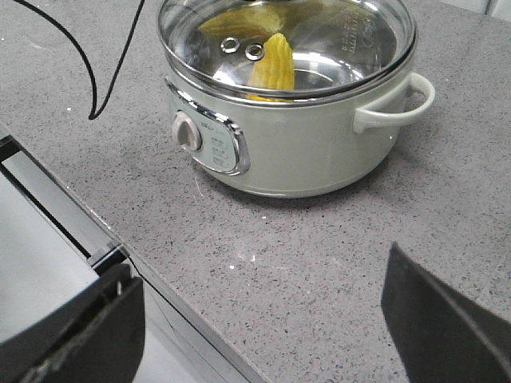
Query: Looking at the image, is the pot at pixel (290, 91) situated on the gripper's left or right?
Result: right
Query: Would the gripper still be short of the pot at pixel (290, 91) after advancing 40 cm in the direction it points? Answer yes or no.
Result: no
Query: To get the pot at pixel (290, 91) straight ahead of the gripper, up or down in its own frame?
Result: up
